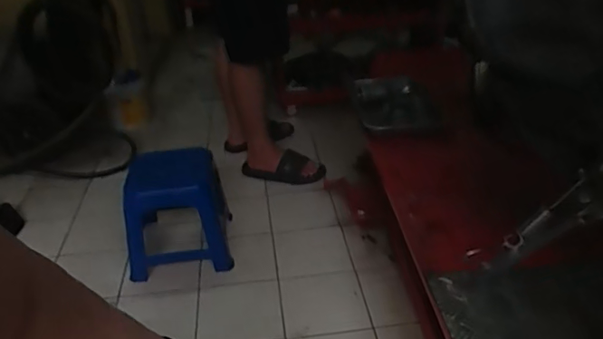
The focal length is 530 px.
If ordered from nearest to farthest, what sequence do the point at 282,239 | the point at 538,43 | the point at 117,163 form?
1. the point at 538,43
2. the point at 282,239
3. the point at 117,163

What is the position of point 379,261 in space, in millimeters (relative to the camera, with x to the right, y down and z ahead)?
(209, 245, 1408)

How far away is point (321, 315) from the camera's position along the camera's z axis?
1.242m

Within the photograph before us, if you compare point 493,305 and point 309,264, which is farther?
point 309,264

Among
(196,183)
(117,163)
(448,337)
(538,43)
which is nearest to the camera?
(448,337)

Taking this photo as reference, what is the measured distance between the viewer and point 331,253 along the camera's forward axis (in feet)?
4.759

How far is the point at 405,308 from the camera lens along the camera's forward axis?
1240 mm

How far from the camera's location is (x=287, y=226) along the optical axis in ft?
5.244

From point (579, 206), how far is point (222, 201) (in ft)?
3.759

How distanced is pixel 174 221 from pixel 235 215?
0.193 metres

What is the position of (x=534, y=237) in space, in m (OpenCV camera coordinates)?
(0.264, 0.077, 0.598)

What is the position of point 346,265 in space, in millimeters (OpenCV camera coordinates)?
(119, 254, 1402)

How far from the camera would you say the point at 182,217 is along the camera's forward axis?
1580 millimetres

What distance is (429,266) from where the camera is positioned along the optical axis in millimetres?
875

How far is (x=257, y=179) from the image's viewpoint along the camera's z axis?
1798mm

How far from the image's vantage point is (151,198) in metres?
1.293

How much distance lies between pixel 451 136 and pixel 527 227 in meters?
0.661

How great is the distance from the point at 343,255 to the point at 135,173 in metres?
0.594

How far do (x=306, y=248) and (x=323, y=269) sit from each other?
0.364 feet

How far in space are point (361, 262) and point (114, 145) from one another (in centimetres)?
106.8

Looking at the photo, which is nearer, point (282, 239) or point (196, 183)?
point (196, 183)

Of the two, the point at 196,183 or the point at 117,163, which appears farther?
the point at 117,163

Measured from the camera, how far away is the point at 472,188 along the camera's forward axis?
3.247 ft
